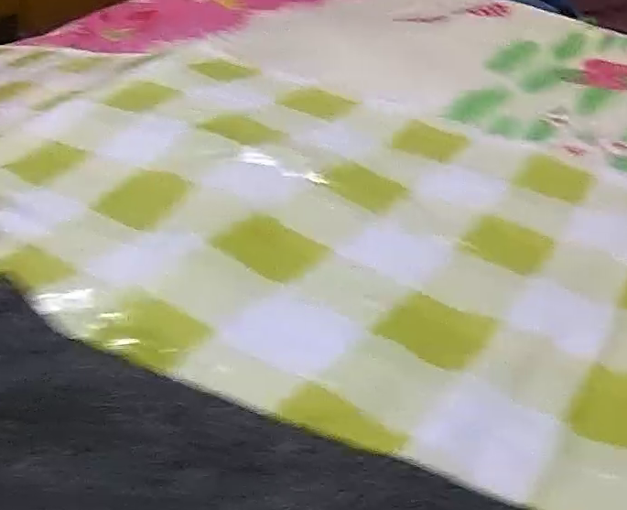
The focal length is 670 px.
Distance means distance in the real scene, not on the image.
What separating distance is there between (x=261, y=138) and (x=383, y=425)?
29.6 centimetres

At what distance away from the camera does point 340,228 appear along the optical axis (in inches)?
17.33

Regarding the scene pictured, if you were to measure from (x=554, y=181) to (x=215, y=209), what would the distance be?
0.873ft

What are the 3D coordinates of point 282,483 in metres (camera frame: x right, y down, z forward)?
(-0.011, 0.080, 0.231)

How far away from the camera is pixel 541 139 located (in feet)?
1.923

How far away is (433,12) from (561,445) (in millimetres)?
865

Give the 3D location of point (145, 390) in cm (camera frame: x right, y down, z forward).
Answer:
(-6.6, 5.3, 26.0)

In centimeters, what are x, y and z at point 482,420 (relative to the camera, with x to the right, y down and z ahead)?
(7.9, 7.4, 30.2)

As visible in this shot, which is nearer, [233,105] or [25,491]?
[25,491]

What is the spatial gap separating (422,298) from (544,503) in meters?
0.148

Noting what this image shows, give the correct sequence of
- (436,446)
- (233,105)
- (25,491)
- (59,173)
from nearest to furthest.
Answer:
(25,491)
(436,446)
(59,173)
(233,105)

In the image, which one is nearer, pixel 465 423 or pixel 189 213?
pixel 465 423

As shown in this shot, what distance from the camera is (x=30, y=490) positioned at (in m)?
0.208

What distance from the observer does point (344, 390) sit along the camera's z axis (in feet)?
1.035

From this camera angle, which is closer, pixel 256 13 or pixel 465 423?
pixel 465 423

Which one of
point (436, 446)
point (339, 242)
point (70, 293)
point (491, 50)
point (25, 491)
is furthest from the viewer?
point (491, 50)

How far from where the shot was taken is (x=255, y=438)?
244 millimetres

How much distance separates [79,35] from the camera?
902 mm

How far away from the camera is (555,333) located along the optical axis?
0.362 m

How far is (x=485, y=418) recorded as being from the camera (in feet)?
0.996

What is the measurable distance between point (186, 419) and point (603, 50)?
0.909m

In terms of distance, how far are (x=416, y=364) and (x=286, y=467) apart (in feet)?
0.382

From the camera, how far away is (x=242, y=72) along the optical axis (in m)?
0.664
